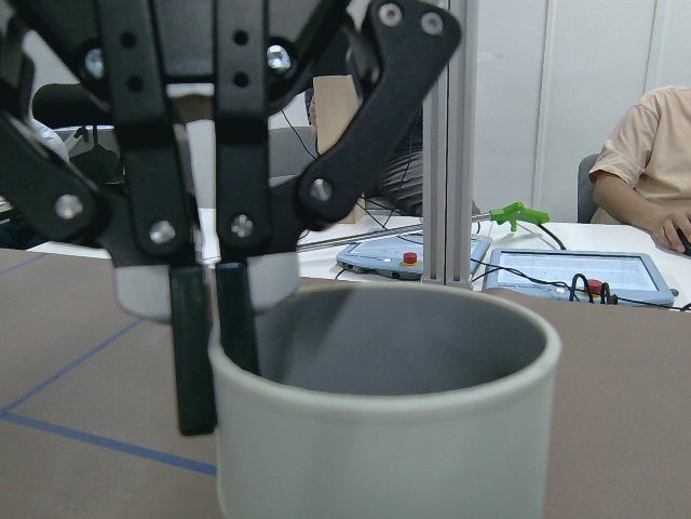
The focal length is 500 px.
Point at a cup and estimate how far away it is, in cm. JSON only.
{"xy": [400, 400], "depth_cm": 8.7}
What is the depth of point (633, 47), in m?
2.14
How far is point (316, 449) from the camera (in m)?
0.09
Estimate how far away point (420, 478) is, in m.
0.09
